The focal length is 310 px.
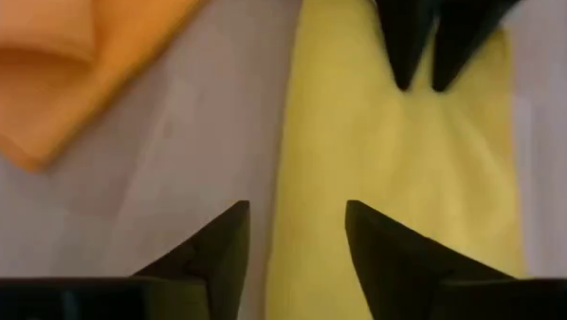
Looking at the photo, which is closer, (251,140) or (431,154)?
(251,140)

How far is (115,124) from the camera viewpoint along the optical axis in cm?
13.3

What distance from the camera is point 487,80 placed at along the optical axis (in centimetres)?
21.2

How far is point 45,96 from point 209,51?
2.92 inches

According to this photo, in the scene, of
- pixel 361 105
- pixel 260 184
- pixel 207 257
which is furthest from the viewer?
pixel 361 105

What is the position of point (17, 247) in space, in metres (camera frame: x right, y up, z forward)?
(-0.101, -0.033, 0.113)

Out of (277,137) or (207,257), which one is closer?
(207,257)

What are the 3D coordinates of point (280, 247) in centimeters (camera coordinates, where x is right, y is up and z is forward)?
(-0.2, -4.1, 14.6)

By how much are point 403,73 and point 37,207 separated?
191 mm

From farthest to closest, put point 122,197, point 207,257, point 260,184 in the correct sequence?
point 260,184, point 122,197, point 207,257

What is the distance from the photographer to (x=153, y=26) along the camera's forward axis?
0.461 feet

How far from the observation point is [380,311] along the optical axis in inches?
3.25

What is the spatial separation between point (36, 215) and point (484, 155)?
239mm

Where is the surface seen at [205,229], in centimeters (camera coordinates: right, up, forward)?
(-2.1, -1.8, 8.1)

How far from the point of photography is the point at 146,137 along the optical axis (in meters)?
0.137

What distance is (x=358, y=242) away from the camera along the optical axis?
0.096m

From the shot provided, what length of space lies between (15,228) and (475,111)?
25.0cm

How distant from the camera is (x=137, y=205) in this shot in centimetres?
13.0

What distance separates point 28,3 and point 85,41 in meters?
0.020

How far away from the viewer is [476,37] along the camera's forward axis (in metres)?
0.177

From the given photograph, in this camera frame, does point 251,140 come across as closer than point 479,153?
Yes

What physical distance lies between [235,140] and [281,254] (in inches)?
2.32

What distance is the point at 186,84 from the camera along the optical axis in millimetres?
148
